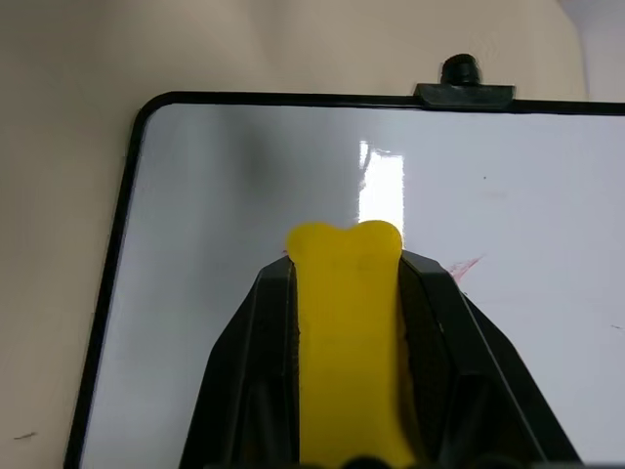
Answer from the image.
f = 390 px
Relative to the camera, the side knob near (459, 69) sits at a depth of 5 inches.
Straight-line distance, point (191, 111) to the side knob near (459, 69): 3 inches.
The camera sees point (161, 278) at a depth of 4 inches.
The z-distance from the camera to point (431, 107) is 5 inches.
